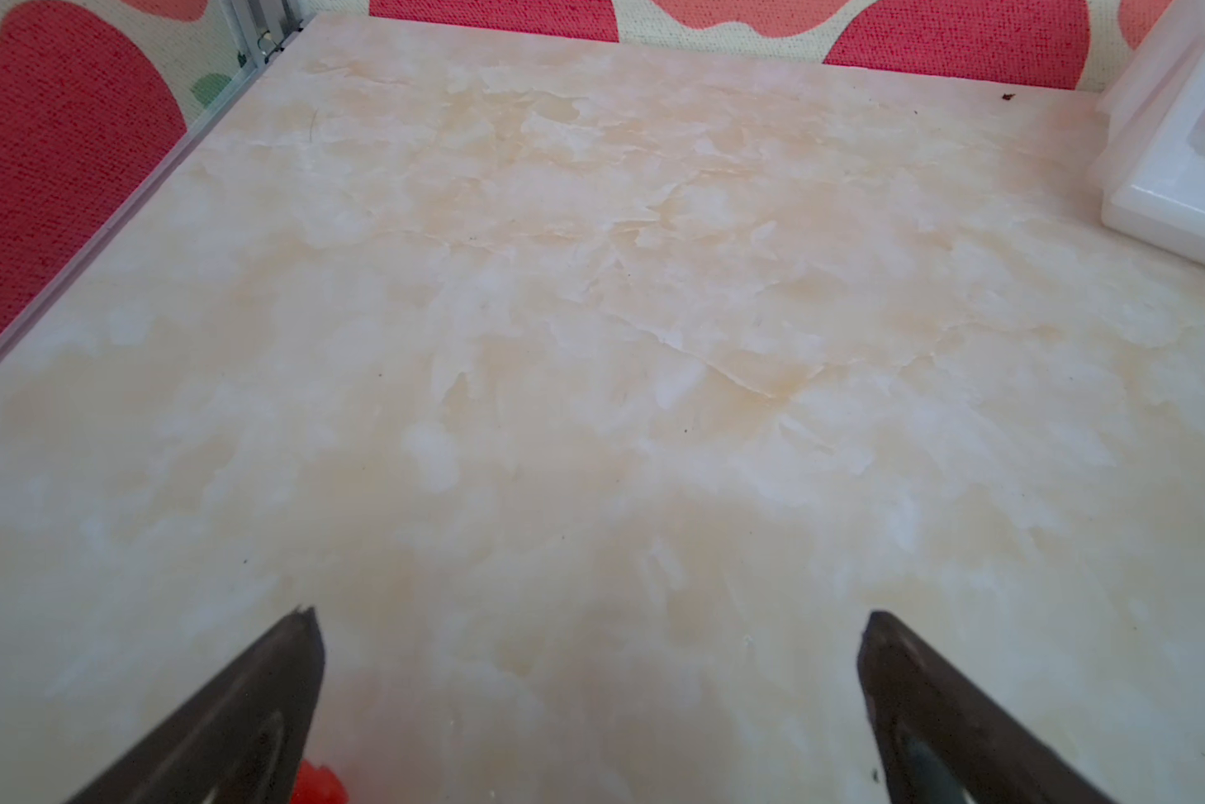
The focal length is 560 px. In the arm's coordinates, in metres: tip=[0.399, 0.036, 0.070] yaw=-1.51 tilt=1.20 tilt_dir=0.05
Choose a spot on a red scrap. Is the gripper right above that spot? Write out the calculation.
Red scrap: at (315, 796)
Going straight down, the gripper lands at: (576, 713)
Error right in the picture ≈ -0.058 m
Error up in the picture ≈ -0.016 m
Picture right, in the arm's axes = (cos(yaw), sin(yaw)) = (cos(-1.51), sin(-1.51)) = (0.061, -0.998)
Picture up, in the arm's axes = (-sin(yaw), cos(yaw)) = (0.998, 0.061)
Move = error right * picture right + error up * picture up = -0.058 * (0.061, -0.998) + (-0.016) * (0.998, 0.061) = (-0.020, 0.057) m
Goal = tip + move = (0.399, 0.036) + (-0.020, 0.057) = (0.379, 0.093) m
Distance to move = sqrt((-0.020)^2 + 0.057^2) = 0.060 m
Lined up (within 0.02 m)? 0.060 >= 0.02, so no
